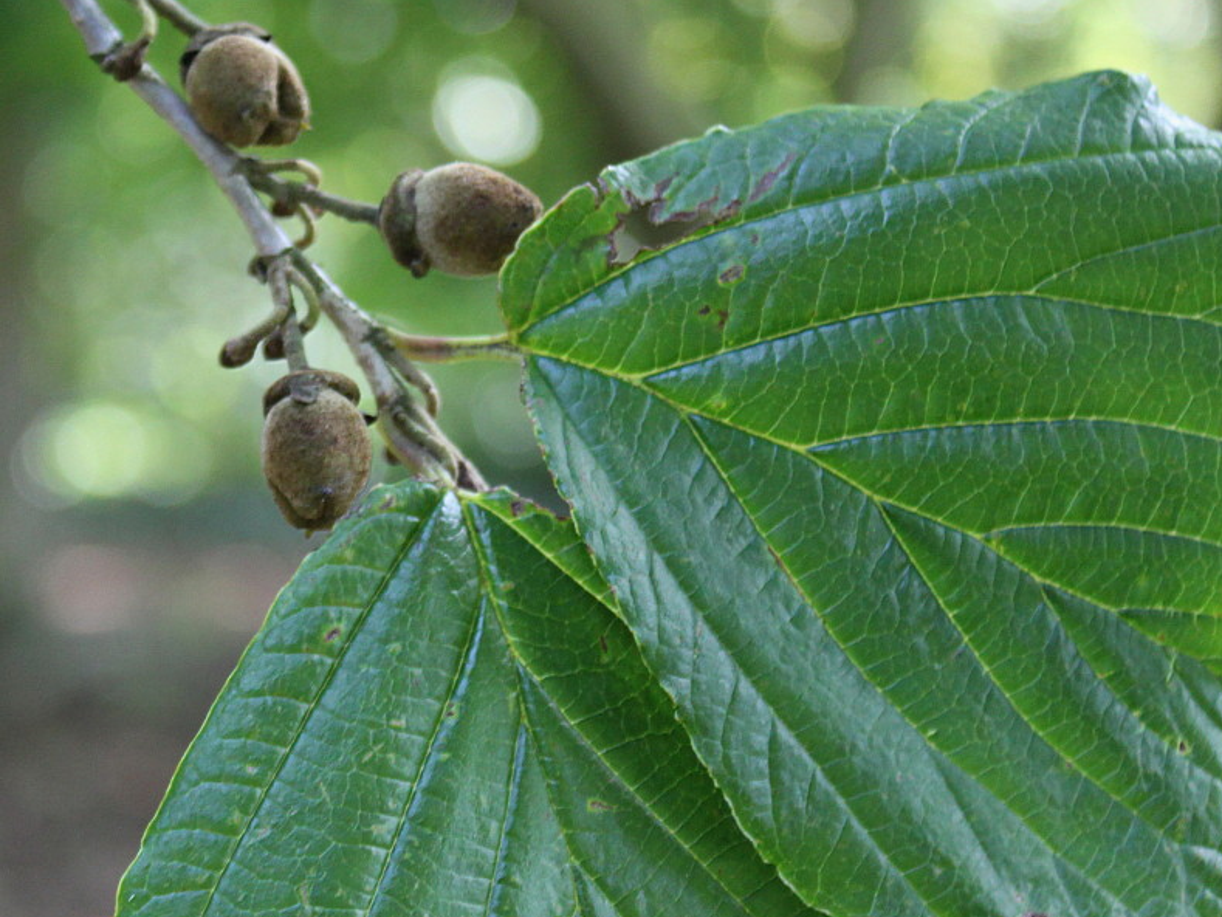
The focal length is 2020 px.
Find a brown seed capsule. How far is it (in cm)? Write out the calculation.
Pixel: (456, 219)
Edge pixels: (380, 225), (541, 209)
Span in pixels = sqrt((541 - 380)^2 + (225 - 209)^2) = 162 px
Physical span: about 1.4 cm
Depth = focal length * physical span / span in pixels = 2020 * 1.4 / 162 = 17.5 cm
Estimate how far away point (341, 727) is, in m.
0.165
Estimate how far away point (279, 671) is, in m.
0.164
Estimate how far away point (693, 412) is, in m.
0.172
